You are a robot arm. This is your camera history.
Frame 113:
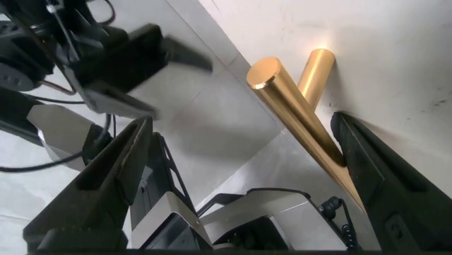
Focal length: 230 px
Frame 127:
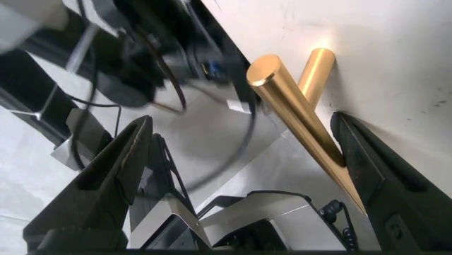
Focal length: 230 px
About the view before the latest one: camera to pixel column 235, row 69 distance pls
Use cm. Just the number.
68.8
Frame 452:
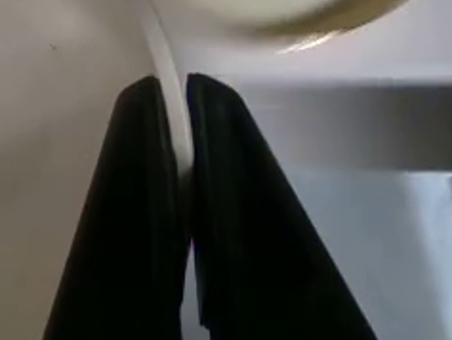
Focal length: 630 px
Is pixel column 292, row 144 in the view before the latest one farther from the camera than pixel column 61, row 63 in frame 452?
yes
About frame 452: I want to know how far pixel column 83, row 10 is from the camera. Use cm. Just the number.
15.1
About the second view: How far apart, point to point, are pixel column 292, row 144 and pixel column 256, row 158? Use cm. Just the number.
15.7
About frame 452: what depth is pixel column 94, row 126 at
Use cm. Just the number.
16.7
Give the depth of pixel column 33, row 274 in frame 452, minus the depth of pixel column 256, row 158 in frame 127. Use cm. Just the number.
-77.8
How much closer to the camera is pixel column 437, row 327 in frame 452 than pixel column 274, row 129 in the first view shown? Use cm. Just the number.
22.8
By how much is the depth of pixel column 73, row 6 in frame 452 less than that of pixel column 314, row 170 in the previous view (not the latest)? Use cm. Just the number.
61.7
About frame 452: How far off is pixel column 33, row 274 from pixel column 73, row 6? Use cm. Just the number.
7.4
